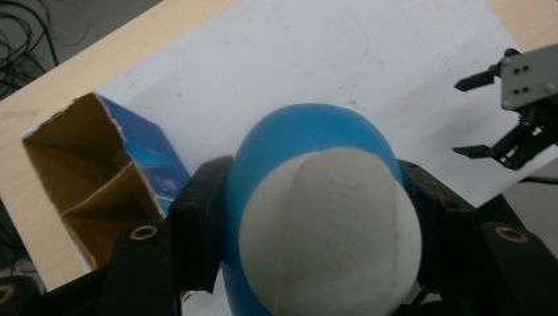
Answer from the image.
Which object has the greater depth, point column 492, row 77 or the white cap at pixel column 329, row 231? point column 492, row 77
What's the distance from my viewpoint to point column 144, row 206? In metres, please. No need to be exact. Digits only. 0.46
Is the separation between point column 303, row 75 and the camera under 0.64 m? yes
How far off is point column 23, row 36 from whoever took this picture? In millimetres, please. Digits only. 1193
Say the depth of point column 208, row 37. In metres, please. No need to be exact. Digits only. 0.49
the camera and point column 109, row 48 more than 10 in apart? yes
